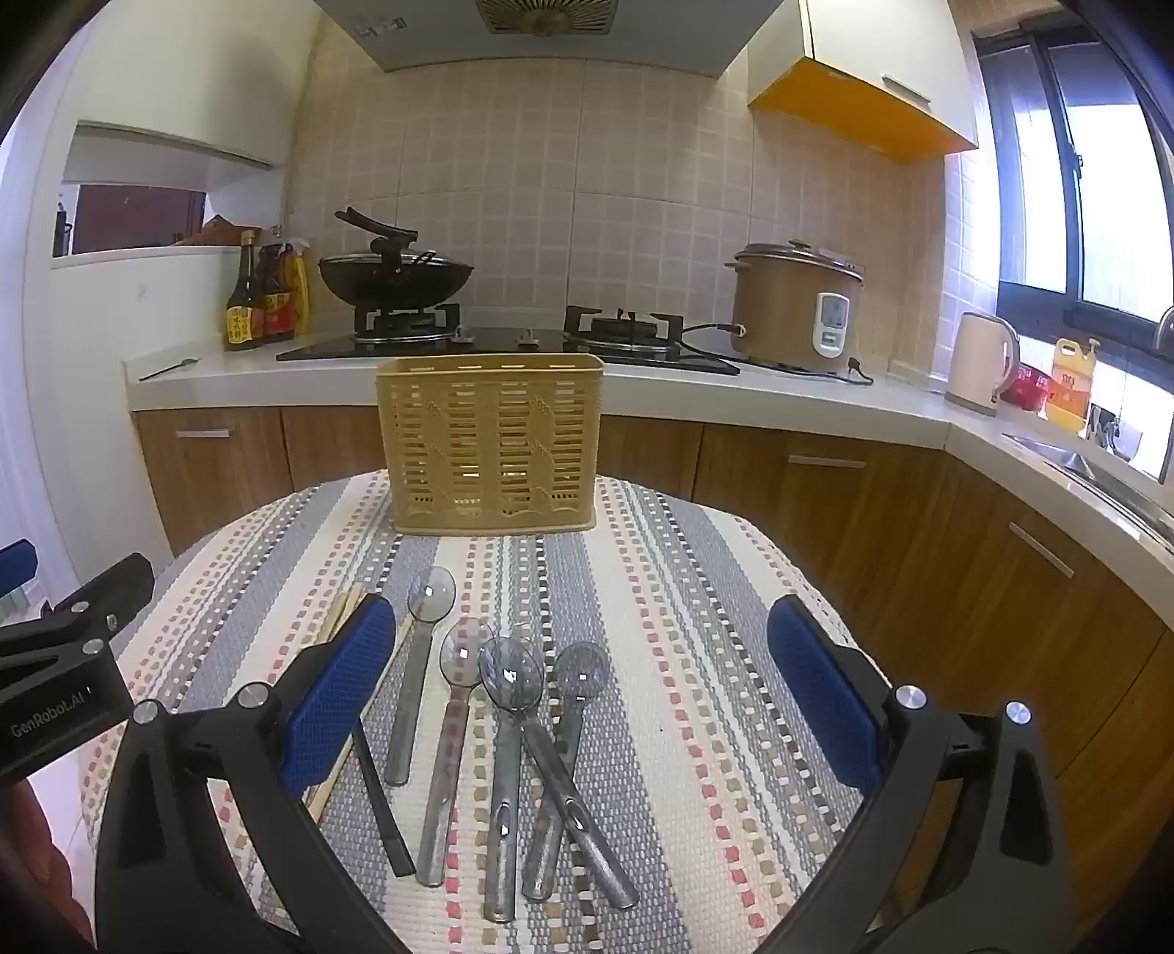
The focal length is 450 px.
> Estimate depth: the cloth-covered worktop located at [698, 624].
292mm
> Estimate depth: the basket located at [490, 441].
349mm
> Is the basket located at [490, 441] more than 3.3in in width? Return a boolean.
True
